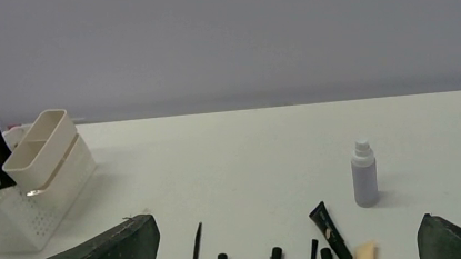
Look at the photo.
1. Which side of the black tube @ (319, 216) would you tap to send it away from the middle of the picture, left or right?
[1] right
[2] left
2
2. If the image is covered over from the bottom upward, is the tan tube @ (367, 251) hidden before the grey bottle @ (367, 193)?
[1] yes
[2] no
1
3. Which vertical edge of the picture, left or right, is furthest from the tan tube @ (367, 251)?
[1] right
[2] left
2
